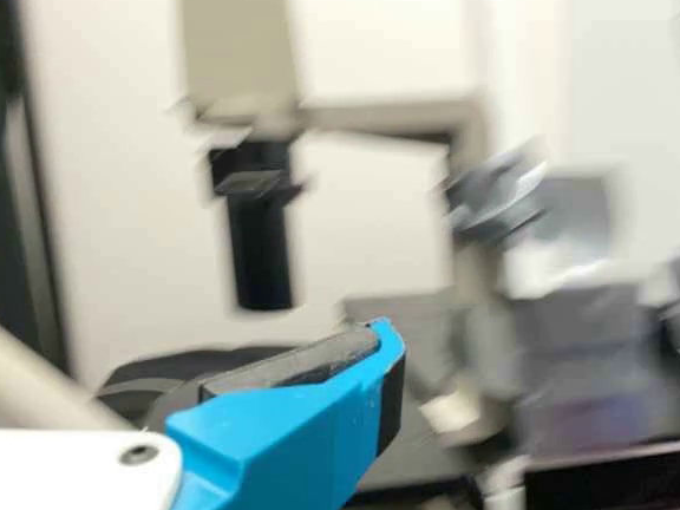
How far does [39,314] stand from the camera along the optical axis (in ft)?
3.408

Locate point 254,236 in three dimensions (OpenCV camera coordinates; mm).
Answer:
(-50, -11, 301)

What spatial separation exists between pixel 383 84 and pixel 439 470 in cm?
90.9

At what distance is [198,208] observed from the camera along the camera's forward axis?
107.9 cm

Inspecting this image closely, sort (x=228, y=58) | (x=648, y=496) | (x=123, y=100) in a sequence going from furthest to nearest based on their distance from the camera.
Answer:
(x=123, y=100) > (x=648, y=496) > (x=228, y=58)

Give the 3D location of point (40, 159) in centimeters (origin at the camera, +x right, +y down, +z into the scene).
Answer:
(-60.2, -19.1, 103.7)

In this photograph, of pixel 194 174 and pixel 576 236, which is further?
pixel 194 174

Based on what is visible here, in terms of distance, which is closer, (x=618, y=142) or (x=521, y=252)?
(x=521, y=252)

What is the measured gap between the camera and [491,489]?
342 millimetres

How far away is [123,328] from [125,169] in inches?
13.40

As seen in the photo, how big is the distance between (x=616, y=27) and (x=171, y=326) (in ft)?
3.095

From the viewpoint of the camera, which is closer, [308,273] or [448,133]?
[448,133]

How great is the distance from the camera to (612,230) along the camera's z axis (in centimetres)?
27.5

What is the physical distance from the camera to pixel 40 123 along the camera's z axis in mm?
1027

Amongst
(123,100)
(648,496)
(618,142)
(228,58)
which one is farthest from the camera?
(123,100)

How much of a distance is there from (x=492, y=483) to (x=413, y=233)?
2.621 feet

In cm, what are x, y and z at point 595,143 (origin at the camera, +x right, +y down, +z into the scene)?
(30.7, -13.4, 63.7)

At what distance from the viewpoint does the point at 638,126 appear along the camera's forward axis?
62.8cm

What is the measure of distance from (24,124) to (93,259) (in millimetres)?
290

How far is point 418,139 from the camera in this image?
323mm

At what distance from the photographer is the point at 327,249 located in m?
1.112

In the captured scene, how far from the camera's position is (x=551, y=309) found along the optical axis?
12.76 inches

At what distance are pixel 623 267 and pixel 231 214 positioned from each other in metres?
0.531
